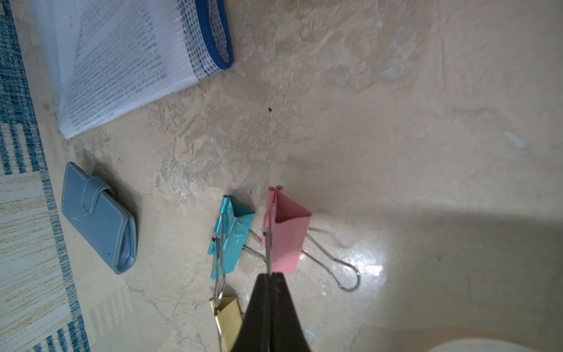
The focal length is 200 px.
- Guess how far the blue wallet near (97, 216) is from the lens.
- around 0.190 metres
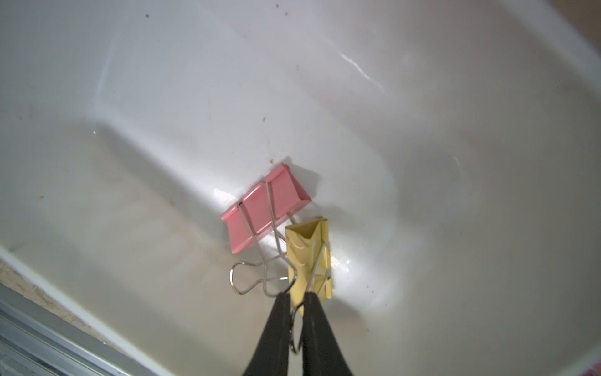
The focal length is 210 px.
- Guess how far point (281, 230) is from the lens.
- around 0.135 metres
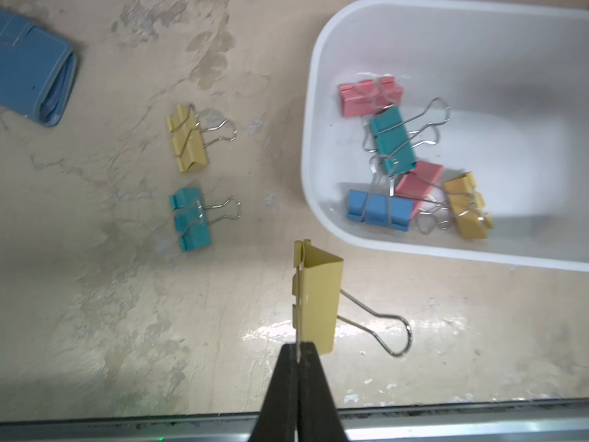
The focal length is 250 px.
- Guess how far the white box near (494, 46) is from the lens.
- around 0.185 metres
